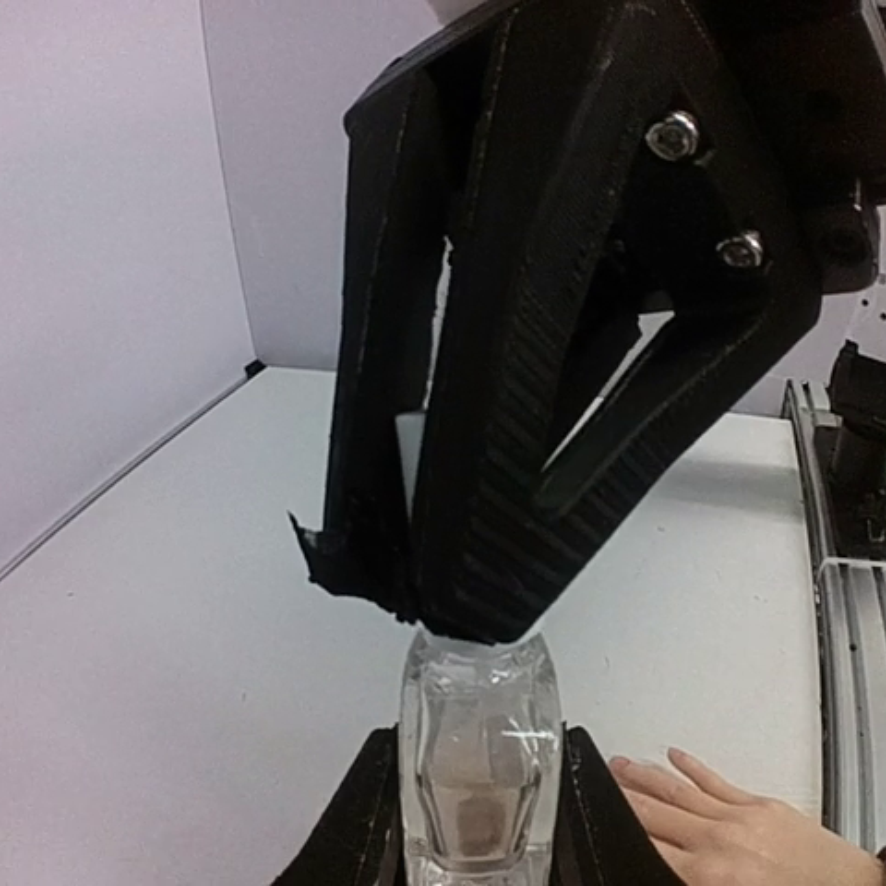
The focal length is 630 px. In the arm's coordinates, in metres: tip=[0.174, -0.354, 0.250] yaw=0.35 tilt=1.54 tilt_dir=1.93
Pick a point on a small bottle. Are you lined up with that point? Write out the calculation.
Small bottle: at (482, 709)
Going straight down, the gripper lands at: (486, 749)
Offset right in the picture ~ 0.000 m
Offset up in the picture ~ -0.008 m (as if seen from straight overhead; perspective puts the point's pixel above the landing spot)
Picture right, in the arm's axes = (cos(yaw), sin(yaw)) = (cos(0.35), sin(0.35)) = (0.939, 0.343)
Picture up, in the arm's axes = (-sin(yaw), cos(yaw)) = (-0.343, 0.939)
Move = offset right * picture right + offset up * picture up = 0.000 * (0.939, 0.343) + (-0.008) * (-0.343, 0.939) = (0.003, -0.008) m
Goal = tip + move = (0.174, -0.354) + (0.003, -0.008) = (0.177, -0.362) m
Length of the move = sqrt(0.003**2 + (-0.008)**2) = 0.009 m
Lined up (within 0.02 m)? 0.009 < 0.02, so yes
